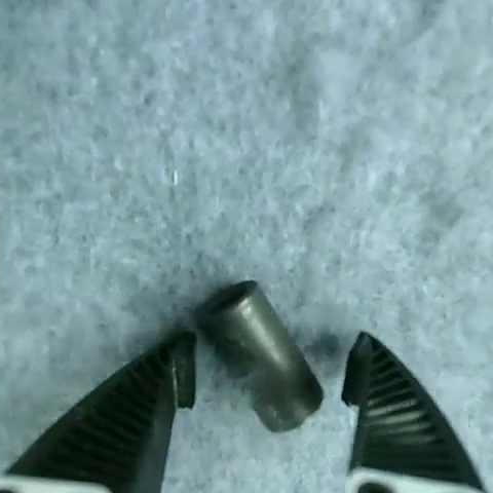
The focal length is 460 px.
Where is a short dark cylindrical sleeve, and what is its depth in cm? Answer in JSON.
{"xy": [255, 348], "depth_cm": 10.9}
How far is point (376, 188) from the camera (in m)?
0.122
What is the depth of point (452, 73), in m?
0.120
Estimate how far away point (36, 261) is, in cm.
11.6
